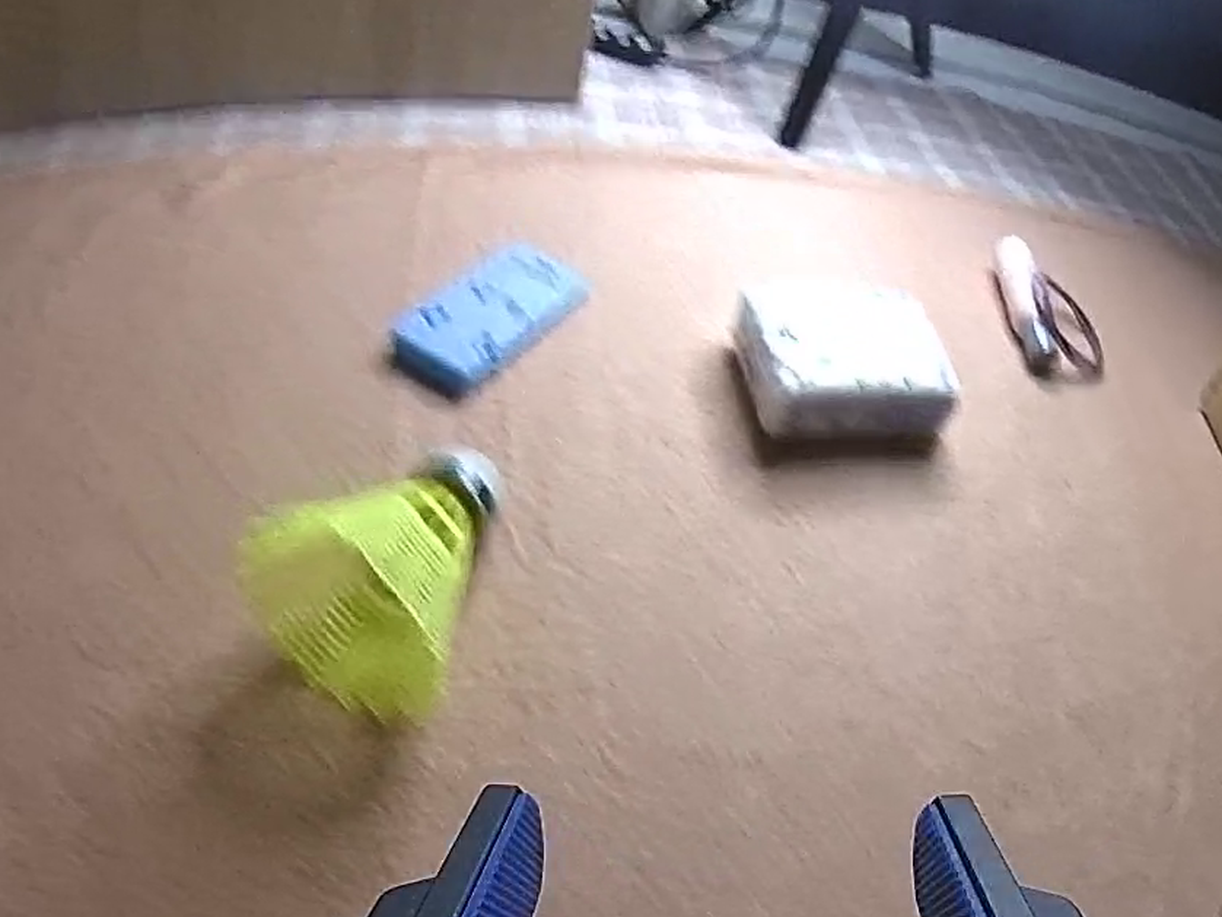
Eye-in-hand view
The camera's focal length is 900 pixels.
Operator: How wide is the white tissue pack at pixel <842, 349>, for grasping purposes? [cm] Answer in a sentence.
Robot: The white tissue pack at pixel <842, 349> is approximately 8.0 centimeters in width.
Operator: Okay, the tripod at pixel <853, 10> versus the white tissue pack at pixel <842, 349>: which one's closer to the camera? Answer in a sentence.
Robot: Depth-wise, of the tripod at pixel <853, 10> and the white tissue pack at pixel <842, 349>, the nearer is the white tissue pack.
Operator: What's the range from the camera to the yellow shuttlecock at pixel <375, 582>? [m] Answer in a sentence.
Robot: The distance between the lens and the yellow shuttlecock at pixel <375, 582> is 0.193 meters.
